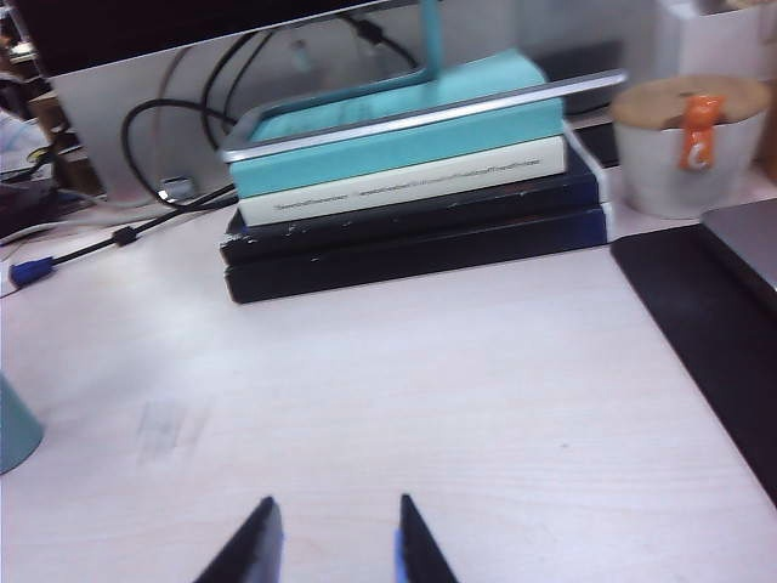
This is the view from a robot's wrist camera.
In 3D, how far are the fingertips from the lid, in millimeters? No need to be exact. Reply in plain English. It measures 394 mm.
